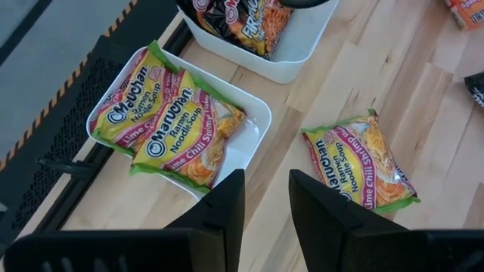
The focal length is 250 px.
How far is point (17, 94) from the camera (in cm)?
126.2
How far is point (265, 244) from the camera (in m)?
0.336
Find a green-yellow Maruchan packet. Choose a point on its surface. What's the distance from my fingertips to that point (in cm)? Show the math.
Where the fingertips would meet: at (266, 180), depth ≈ 11.0 cm
Green-yellow Maruchan packet: at (358, 170), depth ≈ 31.8 cm
Ahead = object depth - fingertip depth = 31.8 - 11.0 = 20.8 cm
Right of the fingertips ≈ 13.9 cm
Down from the fingertips ≈ 2.3 cm
Total distance = sqrt(ahead^2 + right^2 + down^2) = sqrt(20.8^2 + 13.9^2 + 2.3^2) = 25.1 cm
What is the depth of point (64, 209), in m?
0.336
